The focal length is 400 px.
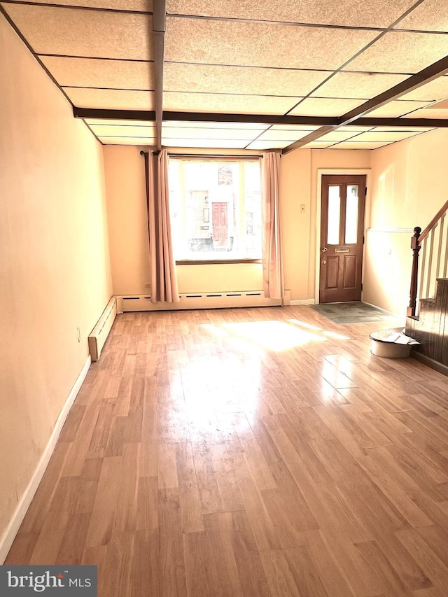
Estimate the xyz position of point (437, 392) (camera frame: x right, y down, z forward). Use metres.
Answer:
(1.89, 0.83, 3.55)

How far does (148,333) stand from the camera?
5512 mm

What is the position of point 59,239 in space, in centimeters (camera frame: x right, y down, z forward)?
(-132, -47, 321)

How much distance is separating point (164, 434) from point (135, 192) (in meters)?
4.53

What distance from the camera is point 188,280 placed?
6.78 meters

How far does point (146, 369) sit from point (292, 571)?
2.73 m

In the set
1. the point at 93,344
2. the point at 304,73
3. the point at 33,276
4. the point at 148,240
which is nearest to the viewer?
the point at 33,276

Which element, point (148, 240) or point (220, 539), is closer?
point (220, 539)

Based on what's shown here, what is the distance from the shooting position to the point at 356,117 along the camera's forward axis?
4211 millimetres

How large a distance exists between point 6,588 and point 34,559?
0.55 ft

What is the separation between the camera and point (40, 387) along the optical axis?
255cm

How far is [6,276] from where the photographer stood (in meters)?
2.06

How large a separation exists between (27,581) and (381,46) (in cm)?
354

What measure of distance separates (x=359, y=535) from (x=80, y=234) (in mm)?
3520

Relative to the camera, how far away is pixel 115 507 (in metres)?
2.16

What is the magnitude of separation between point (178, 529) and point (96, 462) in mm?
821

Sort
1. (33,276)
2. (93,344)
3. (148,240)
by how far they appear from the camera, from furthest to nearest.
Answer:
(148,240)
(93,344)
(33,276)

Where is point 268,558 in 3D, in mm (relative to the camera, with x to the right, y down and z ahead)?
(204, 1189, 1840)

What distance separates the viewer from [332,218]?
6.95 m

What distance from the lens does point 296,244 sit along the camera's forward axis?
22.7 feet

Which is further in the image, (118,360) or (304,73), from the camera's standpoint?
(118,360)

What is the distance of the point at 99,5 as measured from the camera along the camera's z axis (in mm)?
2078

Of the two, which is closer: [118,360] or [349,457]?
[349,457]
